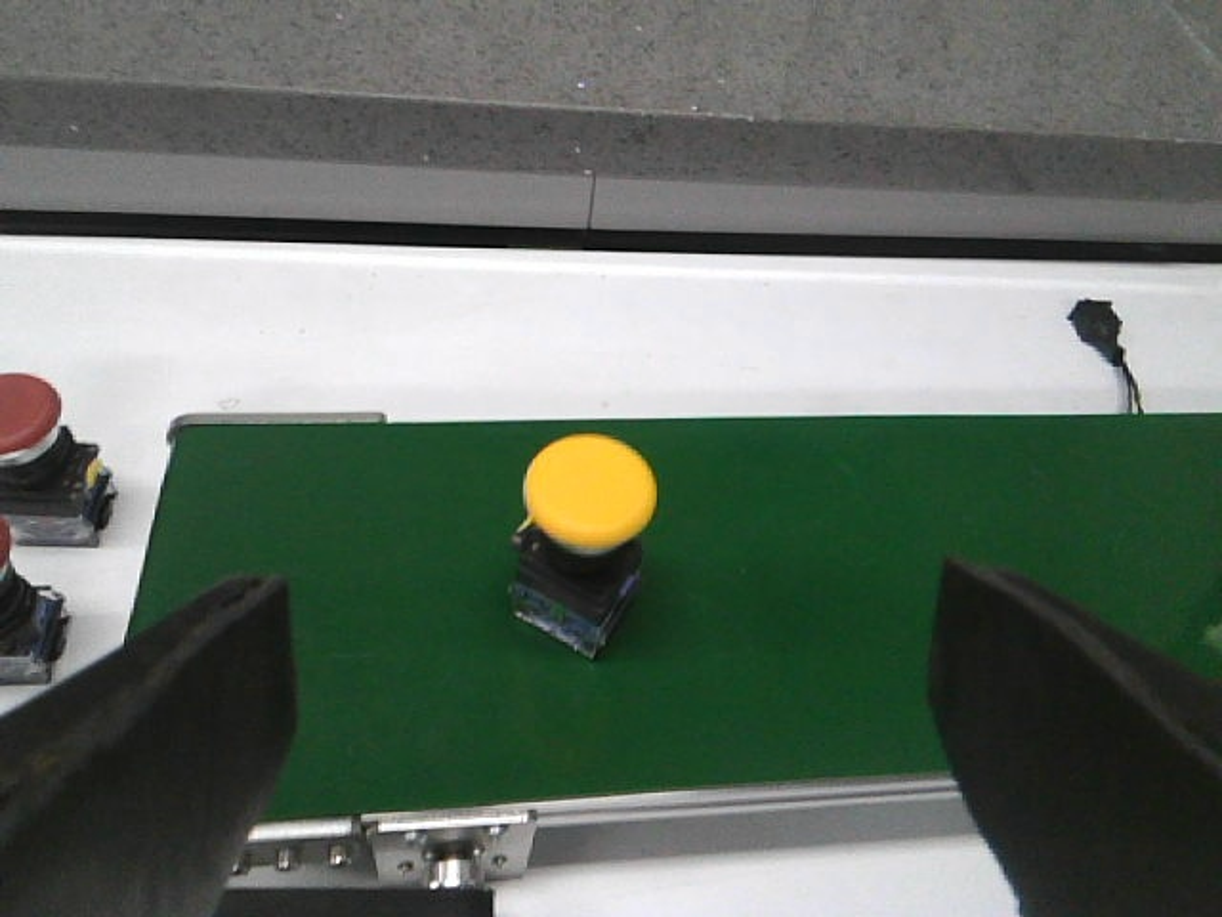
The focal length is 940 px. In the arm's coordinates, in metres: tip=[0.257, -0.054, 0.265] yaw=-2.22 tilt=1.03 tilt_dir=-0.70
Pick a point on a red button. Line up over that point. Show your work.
Red button: at (27, 400)
Going straight down, the gripper lands: below the image
Gap right in the image ≈ -0.194 m
Gap up in the image ≈ 0.173 m
Image right, in the arm's axes = (cos(yaw), sin(yaw)) = (cos(-2.22), sin(-2.22)) = (-0.605, -0.797)
Image up, in the arm's axes = (-sin(yaw), cos(yaw)) = (0.797, -0.605)
Move = gap right × image right + gap up × image up = -0.194 × (-0.605, -0.797) + 0.173 × (0.797, -0.605) = (0.255, 0.050) m
Target = tip + move = (0.257, -0.054) + (0.255, 0.050) = (0.512, -0.004) m
Distance to move = √(0.255² + 0.050²) = 0.260 m
Lined up before moving (within 0.02 m)? 0.260 ≥ 0.02, so no
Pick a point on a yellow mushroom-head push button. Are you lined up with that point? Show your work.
Yellow mushroom-head push button: at (587, 488)
Going straight down, the gripper lands: below the image
Gap right in the image ≈ 0.006 m
Gap up in the image ≈ 0.108 m
Image right, in the arm's axes = (cos(yaw), sin(yaw)) = (cos(-2.22), sin(-2.22)) = (-0.605, -0.797)
Image up, in the arm's axes = (-sin(yaw), cos(yaw)) = (0.797, -0.605)
Move = gap right × image right + gap up × image up = 0.006 × (-0.605, -0.797) + 0.108 × (0.797, -0.605) = (0.082, -0.070) m
Target = tip + move = (0.257, -0.054) + (0.082, -0.070) = (0.339, -0.124) m
Distance to move = √(0.082² + (-0.070)²) = 0.108 m
Lined up (within 0.02 m)? 0.108 ≥ 0.02, so no
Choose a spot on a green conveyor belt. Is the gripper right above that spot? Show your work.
Green conveyor belt: at (766, 658)
Going straight down, the gripper lands: below the image
Gap right in the image ≈ 0.075 m
Gap up in the image ≈ 0.092 m
Image right, in the arm's axes = (cos(yaw), sin(yaw)) = (cos(-2.22), sin(-2.22)) = (-0.605, -0.797)
Image up, in the arm's axes = (-sin(yaw), cos(yaw)) = (0.797, -0.605)
Move = gap right × image right + gap up × image up = 0.075 × (-0.605, -0.797) + 0.092 × (0.797, -0.605) = (0.028, -0.115) m
Target = tip + move = (0.257, -0.054) + (0.028, -0.115) = (0.285, -0.169) m
Distance to move = √(0.028² + (-0.115)²) = 0.118 m
Lined up (within 0.02 m)? 0.118 ≥ 0.02, so no
